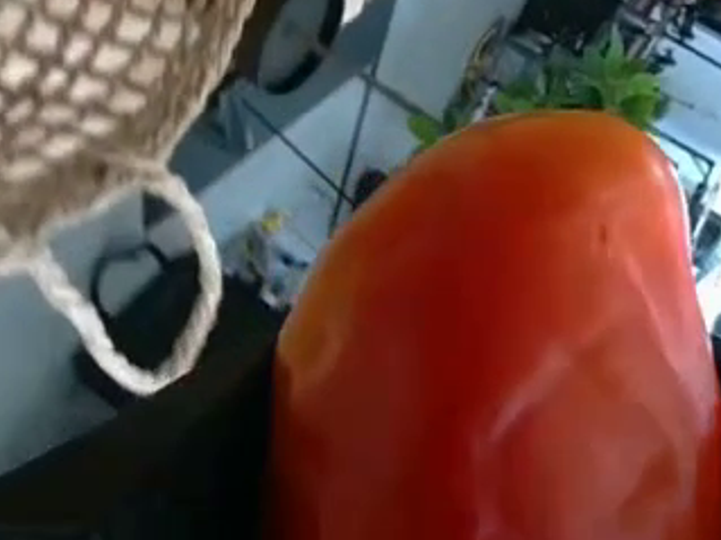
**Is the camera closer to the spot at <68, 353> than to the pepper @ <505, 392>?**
No.

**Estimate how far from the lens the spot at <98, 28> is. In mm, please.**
Approx. 413 millimeters.

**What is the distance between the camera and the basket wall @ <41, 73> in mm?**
Approx. 412 millimeters.

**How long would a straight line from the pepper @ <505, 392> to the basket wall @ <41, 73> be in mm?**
Approx. 405 millimeters.

